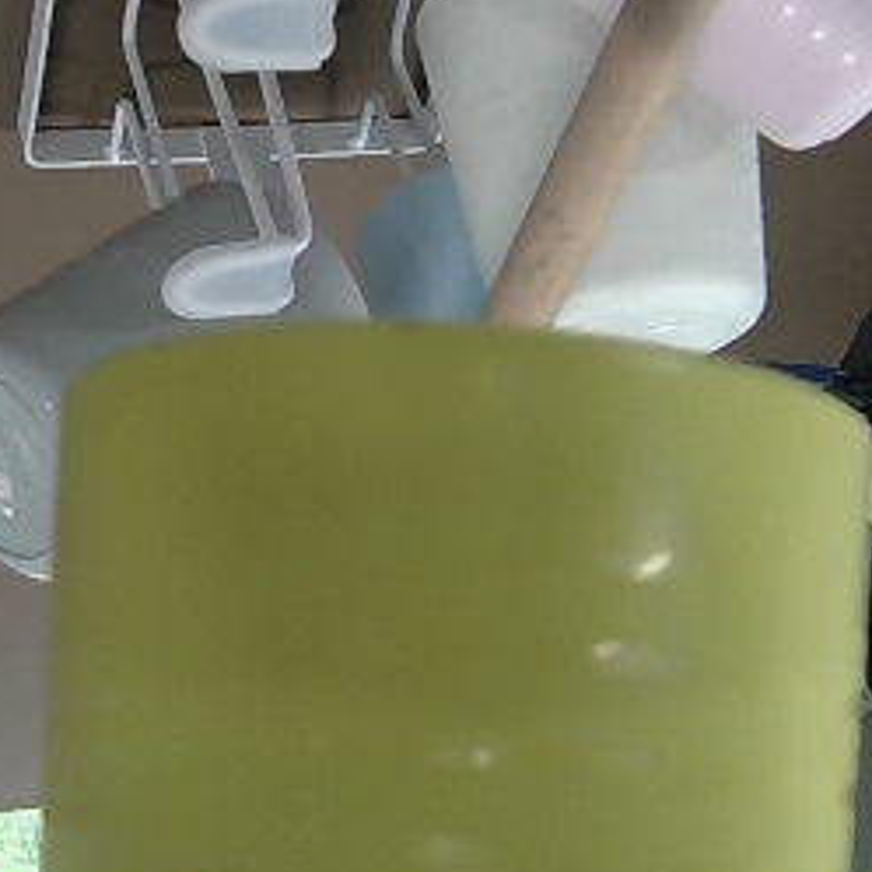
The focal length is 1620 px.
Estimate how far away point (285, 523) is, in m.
0.10
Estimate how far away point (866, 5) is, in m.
0.28
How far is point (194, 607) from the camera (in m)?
0.11
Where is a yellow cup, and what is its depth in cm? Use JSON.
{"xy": [460, 628], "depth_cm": 10.1}
